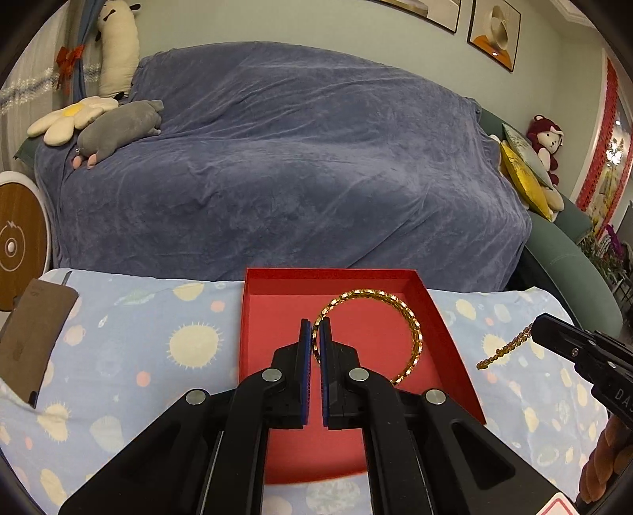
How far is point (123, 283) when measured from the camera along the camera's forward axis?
0.284 m

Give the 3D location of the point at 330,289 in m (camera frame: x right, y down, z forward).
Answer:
(0.017, 0.032, 0.342)

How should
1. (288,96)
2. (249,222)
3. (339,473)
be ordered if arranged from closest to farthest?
(339,473) < (249,222) < (288,96)

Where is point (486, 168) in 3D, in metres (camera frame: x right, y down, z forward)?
(0.908, -0.530, 1.018)

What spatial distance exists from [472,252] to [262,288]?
2.865 feet

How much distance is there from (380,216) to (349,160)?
0.237m

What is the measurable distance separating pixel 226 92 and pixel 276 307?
105.9cm

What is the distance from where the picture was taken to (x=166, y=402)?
0.192 m

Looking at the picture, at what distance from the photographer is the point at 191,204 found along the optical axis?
0.651 metres

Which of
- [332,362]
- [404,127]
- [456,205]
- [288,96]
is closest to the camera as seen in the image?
[332,362]

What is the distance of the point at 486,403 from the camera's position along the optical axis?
0.238m

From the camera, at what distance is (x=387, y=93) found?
955 millimetres

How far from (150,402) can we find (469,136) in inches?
64.21

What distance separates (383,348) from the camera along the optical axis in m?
0.294

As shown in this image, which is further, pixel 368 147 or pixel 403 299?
pixel 368 147

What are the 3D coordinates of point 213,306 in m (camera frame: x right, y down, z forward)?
(-0.137, 0.053, 0.298)

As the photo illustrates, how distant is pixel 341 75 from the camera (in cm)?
89.4

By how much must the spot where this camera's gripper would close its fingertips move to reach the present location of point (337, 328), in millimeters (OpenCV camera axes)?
(25, 45, 177)

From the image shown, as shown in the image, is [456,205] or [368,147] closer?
[456,205]

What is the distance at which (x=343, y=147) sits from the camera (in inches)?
34.82

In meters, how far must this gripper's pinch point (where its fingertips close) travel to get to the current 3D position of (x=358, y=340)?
0.185

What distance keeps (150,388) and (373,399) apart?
10.08 inches

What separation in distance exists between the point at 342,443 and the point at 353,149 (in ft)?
3.095

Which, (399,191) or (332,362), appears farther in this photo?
(399,191)

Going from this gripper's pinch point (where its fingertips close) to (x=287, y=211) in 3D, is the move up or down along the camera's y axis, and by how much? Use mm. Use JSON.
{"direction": "up", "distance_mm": 195}

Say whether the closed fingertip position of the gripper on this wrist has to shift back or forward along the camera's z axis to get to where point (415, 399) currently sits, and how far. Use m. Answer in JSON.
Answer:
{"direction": "back", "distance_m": 0.060}

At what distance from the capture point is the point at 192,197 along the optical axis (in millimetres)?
640
